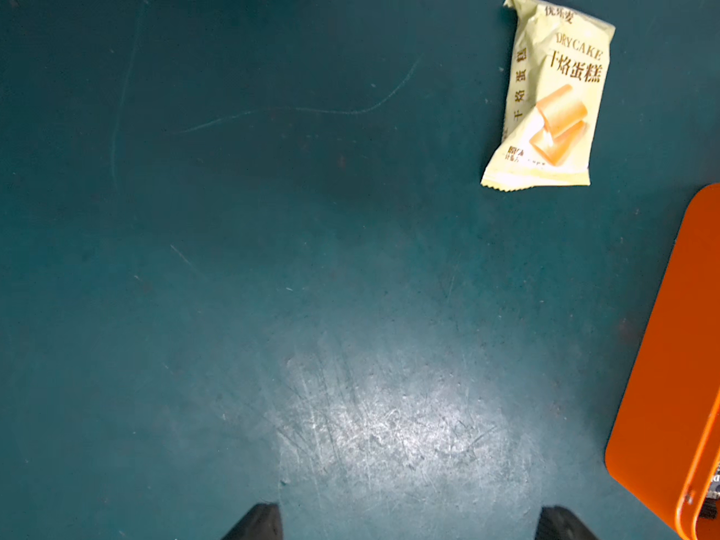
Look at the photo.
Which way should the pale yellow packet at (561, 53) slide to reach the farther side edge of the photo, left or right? left
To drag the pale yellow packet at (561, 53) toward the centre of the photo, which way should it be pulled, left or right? left
